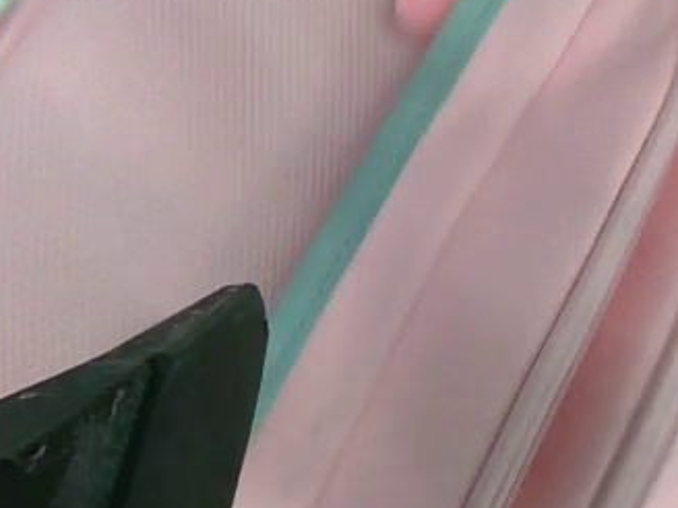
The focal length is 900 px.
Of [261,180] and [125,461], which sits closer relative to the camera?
[125,461]

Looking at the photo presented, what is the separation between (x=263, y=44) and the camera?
0.746 feet

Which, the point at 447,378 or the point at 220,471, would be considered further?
the point at 447,378

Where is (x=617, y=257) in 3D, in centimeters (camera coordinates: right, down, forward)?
(6.6, 0.1, 20.5)

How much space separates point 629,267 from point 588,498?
5.8 centimetres

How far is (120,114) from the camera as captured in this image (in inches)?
9.09

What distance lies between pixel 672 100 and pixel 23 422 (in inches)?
6.44

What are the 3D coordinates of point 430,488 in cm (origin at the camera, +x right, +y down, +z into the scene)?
(2.3, 5.7, 22.1)

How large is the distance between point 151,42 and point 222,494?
129 millimetres

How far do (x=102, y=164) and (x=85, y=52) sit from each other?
27 mm

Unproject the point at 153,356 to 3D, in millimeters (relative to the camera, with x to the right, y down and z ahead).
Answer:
(-22, 12, 116)

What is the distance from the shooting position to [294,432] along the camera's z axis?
0.23 m

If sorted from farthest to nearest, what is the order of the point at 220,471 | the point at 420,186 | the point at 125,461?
the point at 420,186 > the point at 220,471 > the point at 125,461

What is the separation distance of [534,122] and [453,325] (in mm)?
53

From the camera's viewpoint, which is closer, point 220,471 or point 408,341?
point 220,471

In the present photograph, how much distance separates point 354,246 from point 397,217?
0.041ft

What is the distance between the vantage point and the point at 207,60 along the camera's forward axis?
22.9 cm

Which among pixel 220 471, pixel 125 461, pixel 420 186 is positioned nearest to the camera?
pixel 125 461

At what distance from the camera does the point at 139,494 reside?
0.11 metres

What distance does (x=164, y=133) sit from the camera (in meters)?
0.23

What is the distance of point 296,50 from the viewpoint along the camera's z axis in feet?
0.74

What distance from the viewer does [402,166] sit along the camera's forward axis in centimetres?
21.5

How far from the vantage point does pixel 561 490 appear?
0.715ft
